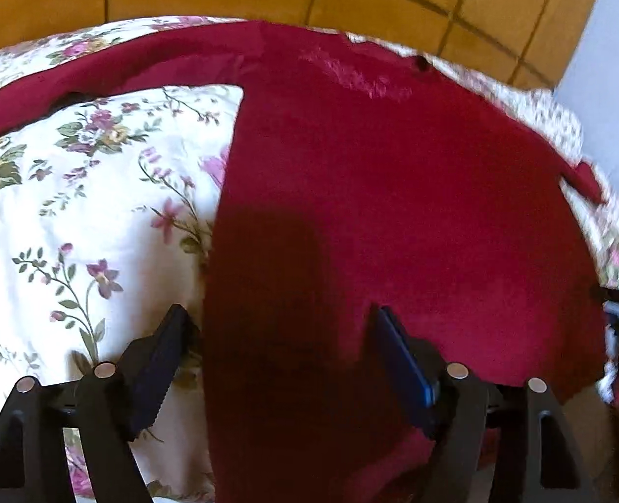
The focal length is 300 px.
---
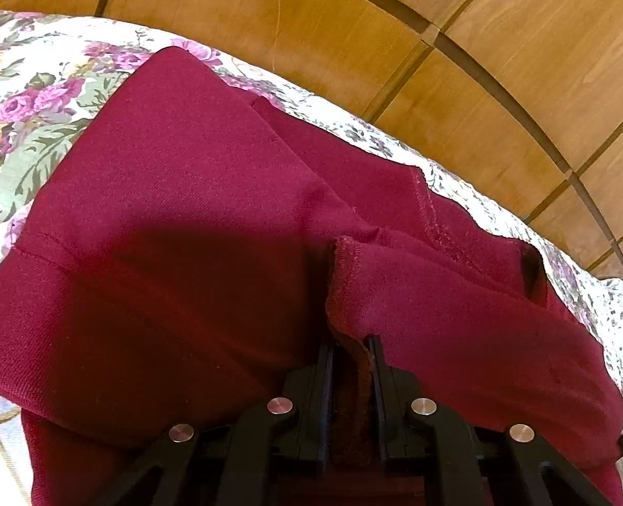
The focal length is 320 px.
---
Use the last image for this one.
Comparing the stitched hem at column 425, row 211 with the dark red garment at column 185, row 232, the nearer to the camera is the dark red garment.
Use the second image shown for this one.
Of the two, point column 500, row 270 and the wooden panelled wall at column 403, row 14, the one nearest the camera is point column 500, row 270.
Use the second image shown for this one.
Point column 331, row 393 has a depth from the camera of 9 cm.
